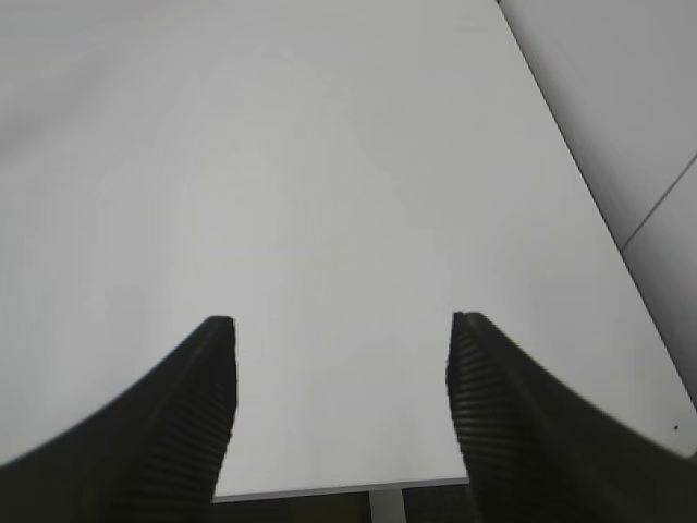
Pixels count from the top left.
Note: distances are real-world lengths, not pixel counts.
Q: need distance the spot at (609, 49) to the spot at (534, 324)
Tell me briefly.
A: Estimated: 22.7 cm.
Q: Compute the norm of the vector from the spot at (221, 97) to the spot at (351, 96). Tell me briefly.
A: ~12.8 cm
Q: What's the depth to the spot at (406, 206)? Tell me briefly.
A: 46.2 cm, roughly.
